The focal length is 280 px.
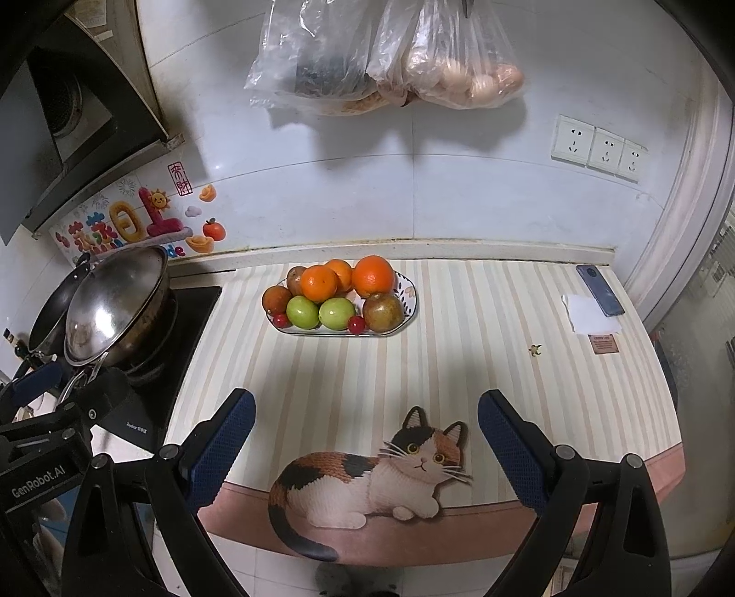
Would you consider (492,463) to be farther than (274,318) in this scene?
No

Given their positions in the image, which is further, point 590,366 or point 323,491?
point 590,366

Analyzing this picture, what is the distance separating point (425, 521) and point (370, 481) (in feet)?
0.311

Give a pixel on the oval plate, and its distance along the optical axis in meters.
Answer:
(410,301), 0.497 meters

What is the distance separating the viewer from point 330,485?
33.3 cm

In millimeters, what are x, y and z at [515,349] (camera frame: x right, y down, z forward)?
(258, 64, 437)

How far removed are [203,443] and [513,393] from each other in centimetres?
43.3

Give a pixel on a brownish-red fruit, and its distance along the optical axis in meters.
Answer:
[382, 312], 0.435 meters

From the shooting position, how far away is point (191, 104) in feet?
1.091

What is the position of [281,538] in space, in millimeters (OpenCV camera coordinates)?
(-113, 308, 281)

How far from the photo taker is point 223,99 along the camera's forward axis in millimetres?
338

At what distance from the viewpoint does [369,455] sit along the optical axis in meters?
0.357

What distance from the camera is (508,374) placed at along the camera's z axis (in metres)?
0.411

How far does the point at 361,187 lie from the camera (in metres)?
0.490

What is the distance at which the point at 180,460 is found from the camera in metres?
0.066

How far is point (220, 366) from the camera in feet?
1.546

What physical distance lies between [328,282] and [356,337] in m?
0.105

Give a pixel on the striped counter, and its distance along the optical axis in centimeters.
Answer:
[459, 367], 43.0 centimeters

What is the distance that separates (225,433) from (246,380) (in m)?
0.401
